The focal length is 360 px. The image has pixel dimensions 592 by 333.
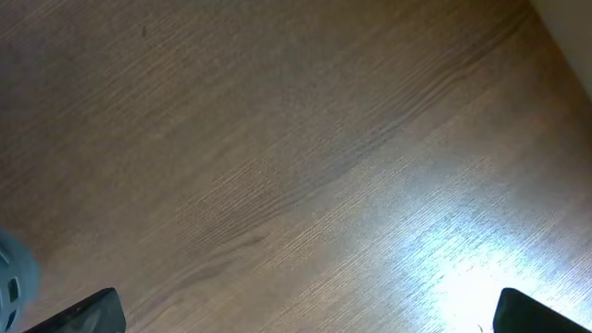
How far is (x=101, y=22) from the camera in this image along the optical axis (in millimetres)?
330

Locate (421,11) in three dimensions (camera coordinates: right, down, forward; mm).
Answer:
(127, -157, 358)

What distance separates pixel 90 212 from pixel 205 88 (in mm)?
155

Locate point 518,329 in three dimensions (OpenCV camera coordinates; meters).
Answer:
(0.053, 0.038, 0.080)

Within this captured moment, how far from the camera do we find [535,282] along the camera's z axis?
0.378m

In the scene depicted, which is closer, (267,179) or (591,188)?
(267,179)

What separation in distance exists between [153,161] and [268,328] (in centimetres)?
19.7

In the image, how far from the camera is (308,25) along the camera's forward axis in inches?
13.68

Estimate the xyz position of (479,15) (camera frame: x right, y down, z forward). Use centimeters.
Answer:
(19.1, -15.7, 36.4)

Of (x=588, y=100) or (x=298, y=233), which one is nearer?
(x=298, y=233)

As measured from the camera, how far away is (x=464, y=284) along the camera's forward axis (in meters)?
0.370

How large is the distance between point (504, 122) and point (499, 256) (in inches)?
5.71

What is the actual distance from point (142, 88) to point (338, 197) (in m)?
0.211

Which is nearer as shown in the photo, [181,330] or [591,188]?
[181,330]

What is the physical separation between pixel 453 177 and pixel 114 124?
0.335 meters

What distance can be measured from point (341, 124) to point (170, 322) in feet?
0.828

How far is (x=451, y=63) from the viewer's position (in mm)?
362

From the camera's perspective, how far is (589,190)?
0.381m

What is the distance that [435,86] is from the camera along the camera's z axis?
36.1cm

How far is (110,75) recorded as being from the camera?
1.087ft

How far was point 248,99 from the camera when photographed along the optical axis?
34.4 cm
